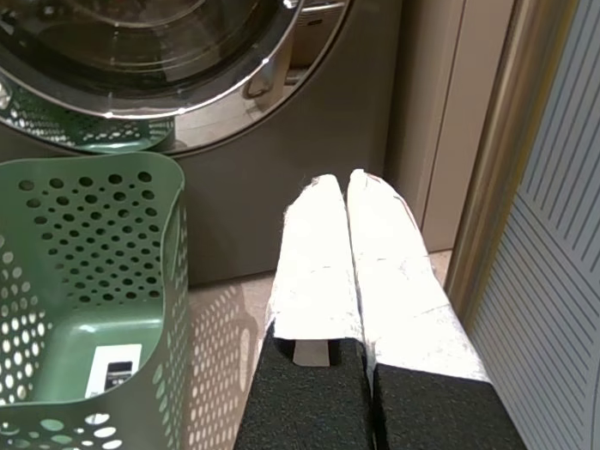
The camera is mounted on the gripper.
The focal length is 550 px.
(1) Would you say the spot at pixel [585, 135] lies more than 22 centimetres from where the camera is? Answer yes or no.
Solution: Yes.
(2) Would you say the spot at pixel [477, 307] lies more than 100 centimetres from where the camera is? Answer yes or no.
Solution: No.
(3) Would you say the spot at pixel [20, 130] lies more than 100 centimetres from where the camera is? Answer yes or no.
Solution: No.
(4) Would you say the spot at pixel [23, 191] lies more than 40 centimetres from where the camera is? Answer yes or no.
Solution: Yes.
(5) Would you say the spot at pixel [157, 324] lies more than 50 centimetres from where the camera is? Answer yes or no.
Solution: Yes.
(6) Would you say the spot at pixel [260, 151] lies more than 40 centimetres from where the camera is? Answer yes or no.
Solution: Yes.
